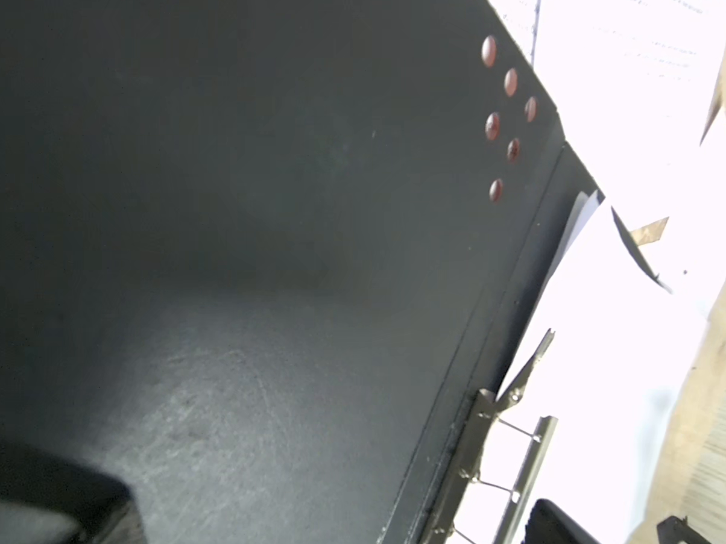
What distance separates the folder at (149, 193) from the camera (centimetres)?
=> approximately 7.3 cm
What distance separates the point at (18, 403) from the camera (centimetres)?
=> approximately 6.6 cm
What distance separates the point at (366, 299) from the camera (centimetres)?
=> approximately 11.2 cm
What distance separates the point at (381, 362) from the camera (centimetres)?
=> approximately 12.1 cm
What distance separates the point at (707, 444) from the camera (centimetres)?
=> approximately 53.7 cm
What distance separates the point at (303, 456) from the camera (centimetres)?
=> approximately 10.9 cm
